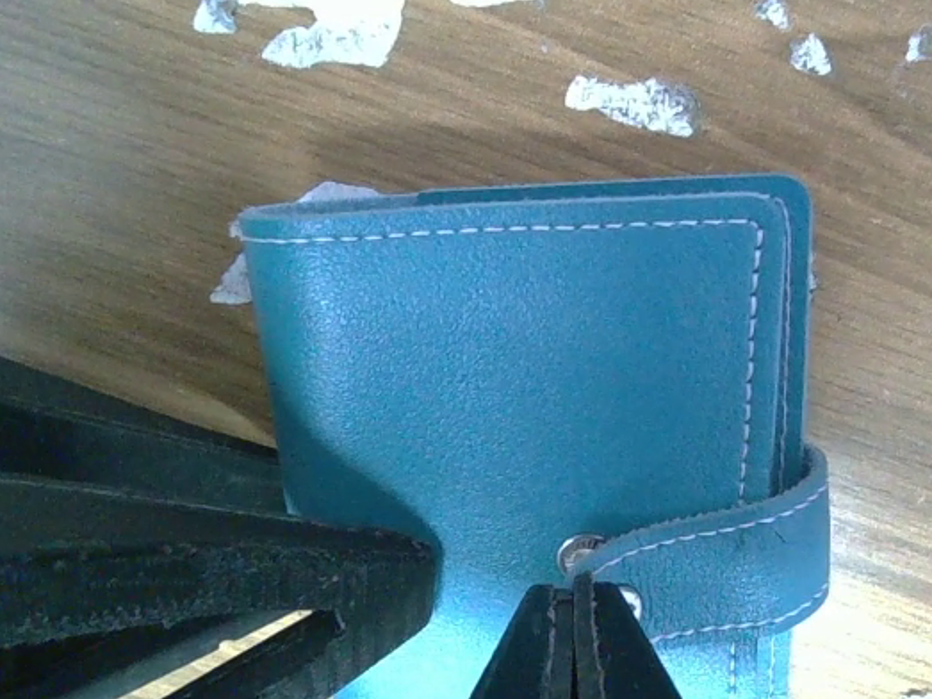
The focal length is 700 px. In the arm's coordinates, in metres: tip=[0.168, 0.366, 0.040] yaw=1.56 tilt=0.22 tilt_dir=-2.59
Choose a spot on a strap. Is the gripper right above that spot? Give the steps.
Strap: pixel (740, 567)
Spot straight below the gripper: (581, 590)
Gap right in the image ≈ 0.023 m
Gap up in the image ≈ 0.006 m
Image right, in the arm's axes = (cos(yaw), sin(yaw)) = (cos(1.56), sin(1.56)) = (0.011, 1.000)
Image up, in the arm's axes = (-sin(yaw), cos(yaw)) = (-1.000, 0.011)
Move = gap right × image right + gap up × image up = 0.023 × (0.011, 1.000) + 0.006 × (-1.000, 0.011) = (-0.006, 0.023) m
Goal = tip + move = (0.168, 0.366) + (-0.006, 0.023) = (0.162, 0.389) m
Length of the move = √((-0.006)² + 0.023²) = 0.024 m
Lined up (within 0.02 m)? 0.024 ≥ 0.02, so no
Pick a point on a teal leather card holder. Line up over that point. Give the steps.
Teal leather card holder: pixel (539, 380)
Spot straight below the gripper: (581, 590)
Gap right in the image ≈ -0.005 m
Gap up in the image ≈ 0.033 m
Image right, in the arm's axes = (cos(yaw), sin(yaw)) = (cos(1.56), sin(1.56)) = (0.011, 1.000)
Image up, in the arm's axes = (-sin(yaw), cos(yaw)) = (-1.000, 0.011)
Move = gap right × image right + gap up × image up = -0.005 × (0.011, 1.000) + 0.033 × (-1.000, 0.011) = (-0.033, -0.005) m
Goal = tip + move = (0.168, 0.366) + (-0.033, -0.005) = (0.135, 0.361) m
Length of the move = √((-0.033)² + (-0.005)²) = 0.033 m
Lined up before the move (within 0.02 m)? 0.033 ≥ 0.02, so no
